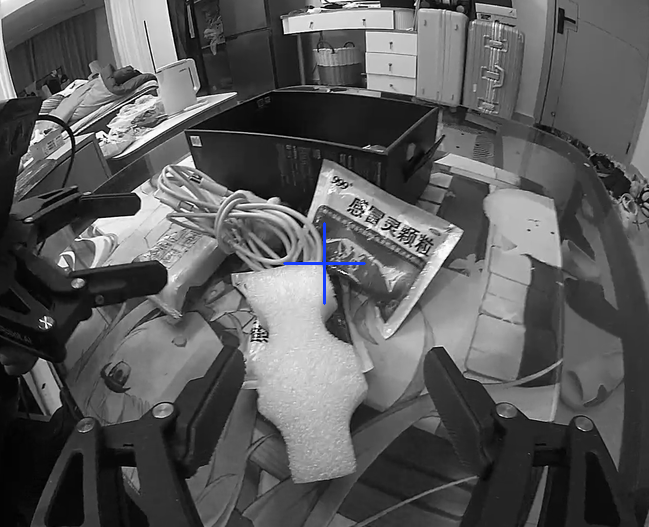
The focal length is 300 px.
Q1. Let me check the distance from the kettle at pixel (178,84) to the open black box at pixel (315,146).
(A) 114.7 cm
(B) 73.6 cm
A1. (A)

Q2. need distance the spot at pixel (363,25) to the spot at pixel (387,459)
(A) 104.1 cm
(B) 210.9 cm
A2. (B)

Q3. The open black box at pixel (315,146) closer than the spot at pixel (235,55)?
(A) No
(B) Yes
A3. (B)

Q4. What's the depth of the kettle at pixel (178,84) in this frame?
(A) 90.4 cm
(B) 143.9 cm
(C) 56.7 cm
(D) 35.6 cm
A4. (A)

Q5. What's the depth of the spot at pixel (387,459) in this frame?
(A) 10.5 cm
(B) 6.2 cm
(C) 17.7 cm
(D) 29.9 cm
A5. (A)

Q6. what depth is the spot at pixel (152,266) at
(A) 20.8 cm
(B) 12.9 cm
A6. (B)

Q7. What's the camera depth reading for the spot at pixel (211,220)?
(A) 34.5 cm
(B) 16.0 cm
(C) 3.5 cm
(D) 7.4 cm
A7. (B)

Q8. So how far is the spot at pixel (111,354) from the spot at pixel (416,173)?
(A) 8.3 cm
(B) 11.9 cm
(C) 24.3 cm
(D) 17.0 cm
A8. (C)

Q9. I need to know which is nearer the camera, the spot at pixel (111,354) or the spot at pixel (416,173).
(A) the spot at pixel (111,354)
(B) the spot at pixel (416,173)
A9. (A)

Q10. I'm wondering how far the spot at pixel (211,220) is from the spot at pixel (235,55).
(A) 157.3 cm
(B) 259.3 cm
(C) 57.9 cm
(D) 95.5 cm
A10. (B)

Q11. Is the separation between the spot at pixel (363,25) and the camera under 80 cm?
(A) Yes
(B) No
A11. (B)

